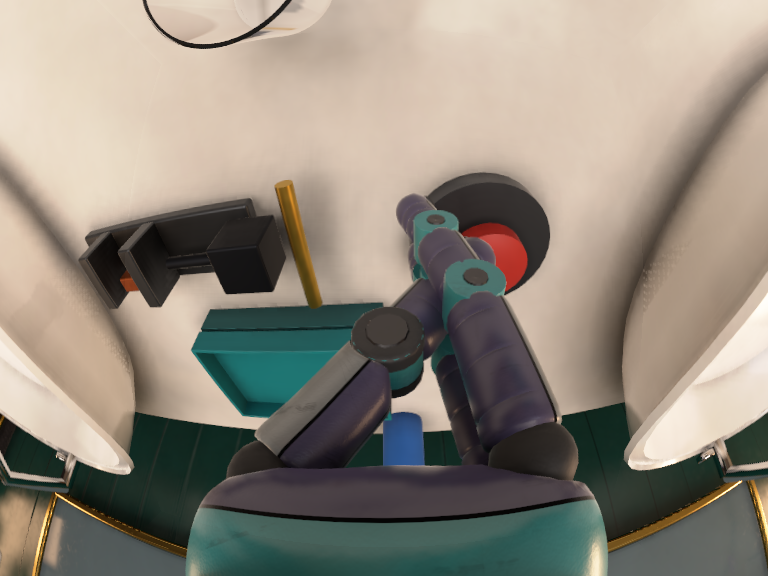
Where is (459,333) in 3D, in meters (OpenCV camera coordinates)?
(0.016, 0.009, 0.067)

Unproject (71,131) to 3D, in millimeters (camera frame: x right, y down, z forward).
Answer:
(-271, -136, 171)

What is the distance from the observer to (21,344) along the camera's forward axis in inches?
6.21

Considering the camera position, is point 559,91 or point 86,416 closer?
point 559,91

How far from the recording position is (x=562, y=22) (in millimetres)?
139

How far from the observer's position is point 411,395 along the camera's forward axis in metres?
0.411

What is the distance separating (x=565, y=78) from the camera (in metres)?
0.165

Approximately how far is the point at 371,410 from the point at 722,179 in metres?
0.296

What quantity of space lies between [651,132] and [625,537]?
36.61 inches

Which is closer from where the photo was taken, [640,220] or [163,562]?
[640,220]

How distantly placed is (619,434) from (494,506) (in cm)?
115.0

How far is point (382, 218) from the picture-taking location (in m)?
0.243

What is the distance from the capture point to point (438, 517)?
0.033 metres

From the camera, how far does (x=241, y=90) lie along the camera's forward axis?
6.90 inches

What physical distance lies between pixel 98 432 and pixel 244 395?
0.186 m

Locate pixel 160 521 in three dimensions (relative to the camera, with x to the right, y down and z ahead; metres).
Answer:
(-0.690, 0.721, 0.671)

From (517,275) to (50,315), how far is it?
1.390 ft

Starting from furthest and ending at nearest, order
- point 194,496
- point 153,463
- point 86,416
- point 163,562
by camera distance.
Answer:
point 153,463, point 194,496, point 163,562, point 86,416

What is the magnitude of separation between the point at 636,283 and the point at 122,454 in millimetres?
632

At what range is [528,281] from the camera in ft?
0.926

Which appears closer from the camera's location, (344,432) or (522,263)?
(344,432)

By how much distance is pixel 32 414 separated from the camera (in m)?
0.461

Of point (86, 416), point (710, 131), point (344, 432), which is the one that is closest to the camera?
point (344, 432)
